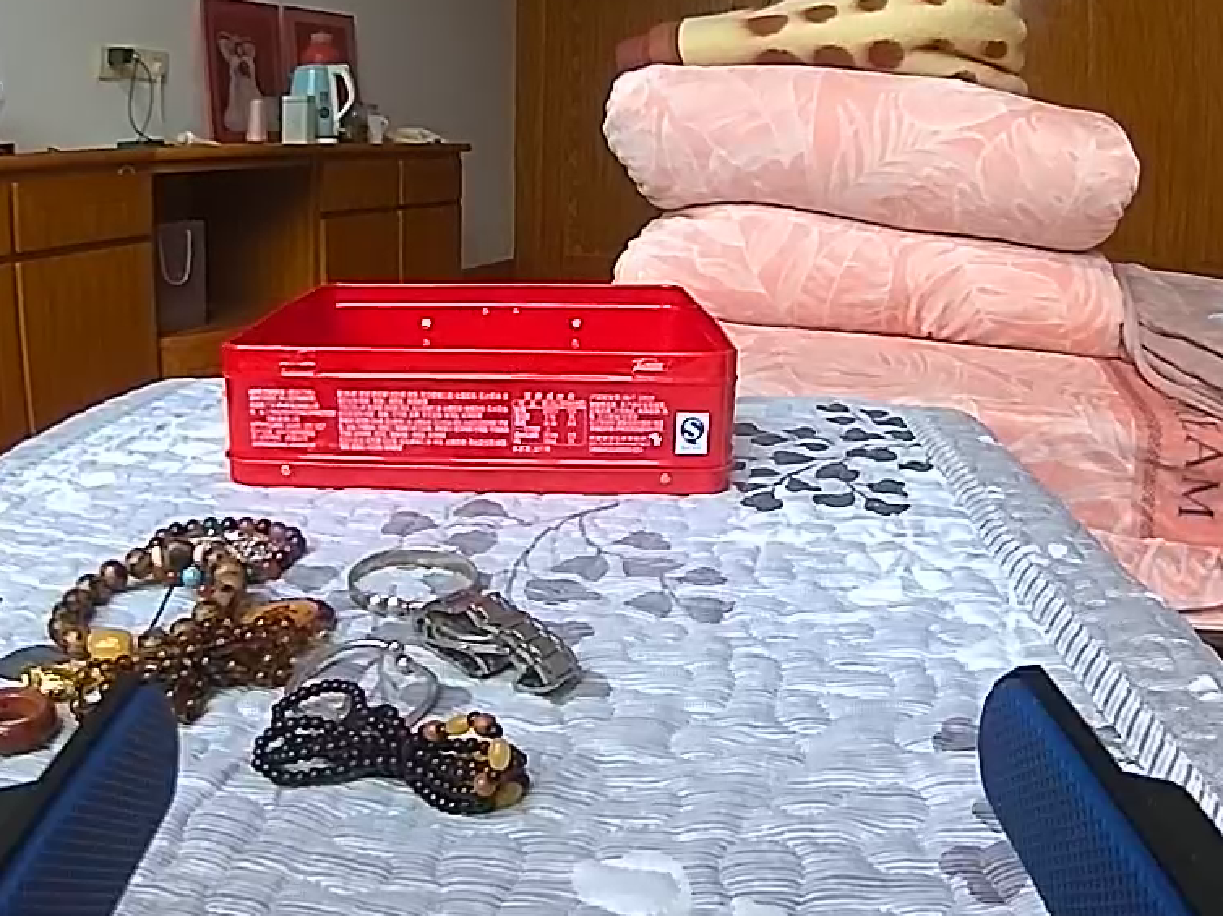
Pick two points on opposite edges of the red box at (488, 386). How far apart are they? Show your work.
True span ~ 23.5 cm
Edges: (227, 382), (733, 391)
Apparent span = sqrt((733 - 227)**2 + (391 - 382)**2) = 506 px
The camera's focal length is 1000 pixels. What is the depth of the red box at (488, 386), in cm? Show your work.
Depth = focal length * true span / apparent span = 1000 * 23.5 / 506 = 46.4 cm
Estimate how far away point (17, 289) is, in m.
1.644
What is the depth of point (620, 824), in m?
0.227
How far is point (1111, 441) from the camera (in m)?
0.844
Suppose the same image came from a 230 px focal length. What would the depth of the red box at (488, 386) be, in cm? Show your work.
Depth = focal length * true span / apparent span = 230 * 23.5 / 506 = 10.7 cm
